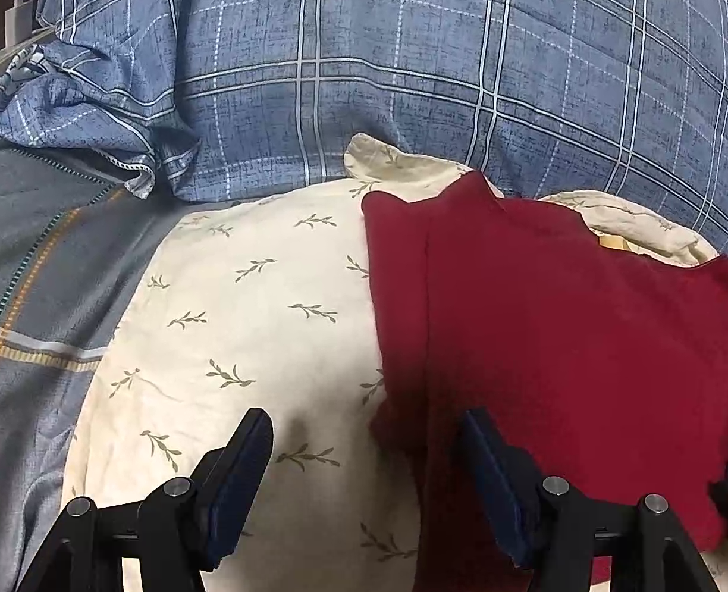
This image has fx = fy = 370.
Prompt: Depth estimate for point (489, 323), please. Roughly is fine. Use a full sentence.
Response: The range from the camera to point (489, 323) is 179 millimeters.

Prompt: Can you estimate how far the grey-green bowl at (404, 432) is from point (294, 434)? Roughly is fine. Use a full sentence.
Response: I can't find the grey-green bowl in this picture.

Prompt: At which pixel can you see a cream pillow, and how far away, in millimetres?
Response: (254, 330), 180 millimeters

